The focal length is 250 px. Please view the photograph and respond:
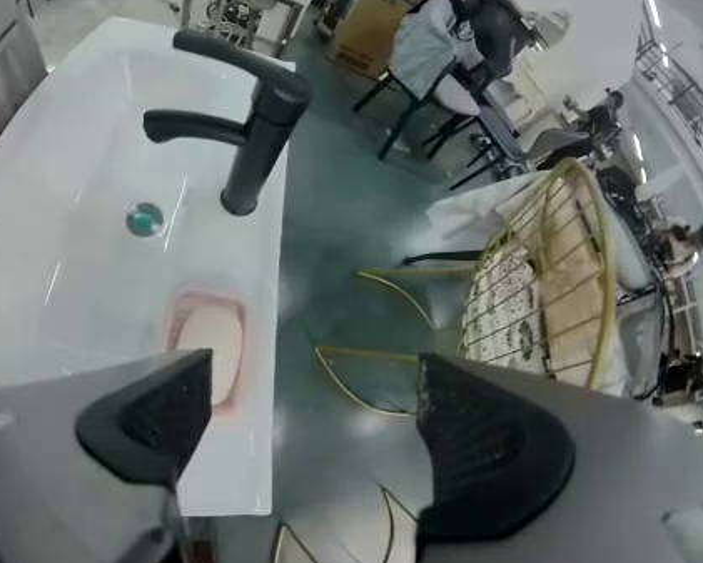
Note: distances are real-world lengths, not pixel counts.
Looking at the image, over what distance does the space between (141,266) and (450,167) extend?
1.78 meters

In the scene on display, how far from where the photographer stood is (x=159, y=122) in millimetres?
129

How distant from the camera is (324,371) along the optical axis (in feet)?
2.66

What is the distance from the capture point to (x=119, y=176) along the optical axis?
273 mm

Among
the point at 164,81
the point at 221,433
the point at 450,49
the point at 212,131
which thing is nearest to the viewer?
the point at 212,131

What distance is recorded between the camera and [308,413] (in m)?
0.75

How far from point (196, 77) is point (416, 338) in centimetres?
109.2

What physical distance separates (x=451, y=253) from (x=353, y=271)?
1.246 ft

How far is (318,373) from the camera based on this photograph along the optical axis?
798mm

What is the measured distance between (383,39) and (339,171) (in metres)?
1.02

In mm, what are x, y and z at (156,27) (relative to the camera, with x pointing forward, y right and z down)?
(216, -338, -436)

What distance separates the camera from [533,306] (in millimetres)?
610

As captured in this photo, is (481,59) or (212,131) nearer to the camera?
(212,131)

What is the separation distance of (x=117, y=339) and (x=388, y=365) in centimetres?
84.4

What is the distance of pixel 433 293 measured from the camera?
1.16 metres

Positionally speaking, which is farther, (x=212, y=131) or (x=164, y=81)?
(x=164, y=81)

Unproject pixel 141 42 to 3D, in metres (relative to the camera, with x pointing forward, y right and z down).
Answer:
(0.205, -0.343, -0.383)

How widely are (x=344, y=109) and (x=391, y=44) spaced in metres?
0.62

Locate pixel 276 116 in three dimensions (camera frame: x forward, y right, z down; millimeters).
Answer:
(153, -54, -121)

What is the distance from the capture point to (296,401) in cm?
74.2

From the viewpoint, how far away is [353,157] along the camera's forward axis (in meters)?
1.08

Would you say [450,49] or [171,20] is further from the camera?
[171,20]

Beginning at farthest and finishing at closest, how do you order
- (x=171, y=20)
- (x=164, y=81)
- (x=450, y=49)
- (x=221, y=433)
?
(x=171, y=20) → (x=450, y=49) → (x=164, y=81) → (x=221, y=433)
